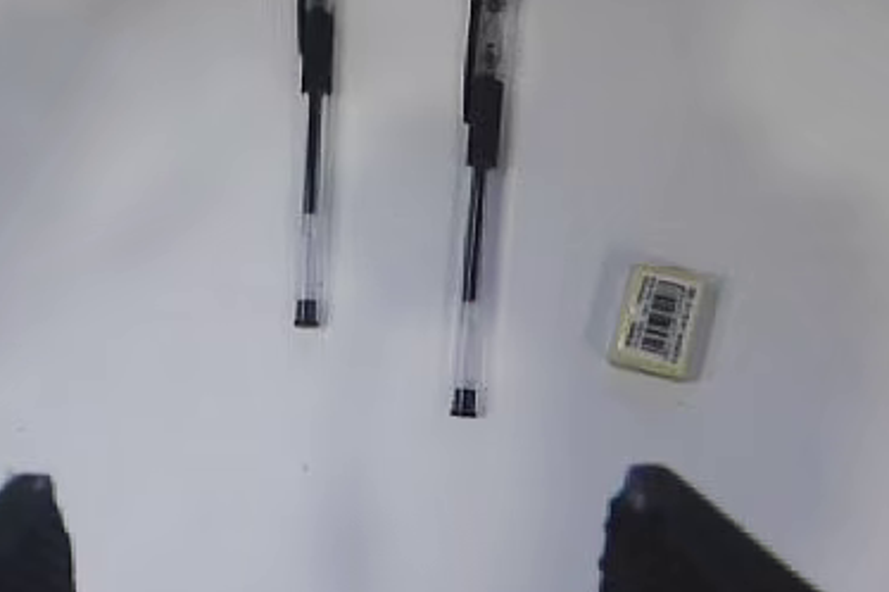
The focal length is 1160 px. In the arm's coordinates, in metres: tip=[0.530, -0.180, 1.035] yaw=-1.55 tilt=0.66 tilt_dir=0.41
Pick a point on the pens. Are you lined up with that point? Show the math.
Pens: pixel (314, 117)
Where the gripper would land if lowered straight down: (545, 480)
Error right in the picture: about -0.075 m
Error up in the picture: about 0.124 m
Picture right, in the arm's axes = (cos(yaw), sin(yaw)) = (cos(-1.55), sin(-1.55)) = (0.021, -1.000)
Picture up, in the arm's axes = (-sin(yaw), cos(yaw)) = (1.000, 0.021)
Move = error right * picture right + error up * picture up = -0.075 * (0.021, -1.000) + 0.124 * (1.000, 0.021) = (0.122, 0.078) m
Goal = tip + move = (0.530, -0.180) + (0.122, 0.078) = (0.652, -0.102) m
Length of the move = sqrt(0.122^2 + 0.078^2) = 0.145 m
Lined up (within 0.02 m)? 0.145 >= 0.02, so no
